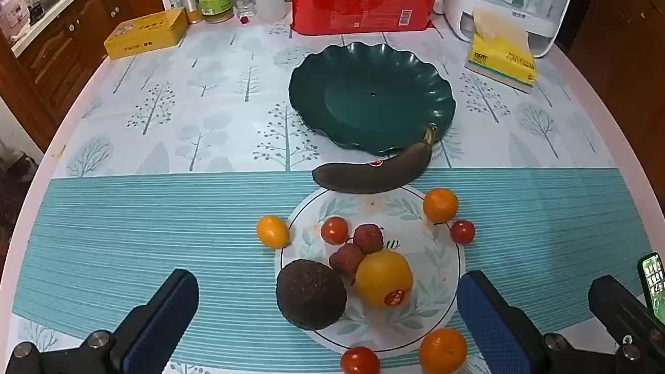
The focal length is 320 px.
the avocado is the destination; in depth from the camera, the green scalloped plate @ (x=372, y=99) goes closer
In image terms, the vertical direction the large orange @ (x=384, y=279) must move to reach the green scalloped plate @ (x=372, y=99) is up.
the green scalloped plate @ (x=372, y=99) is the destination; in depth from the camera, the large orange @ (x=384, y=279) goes farther
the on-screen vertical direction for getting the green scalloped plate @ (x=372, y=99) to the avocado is down
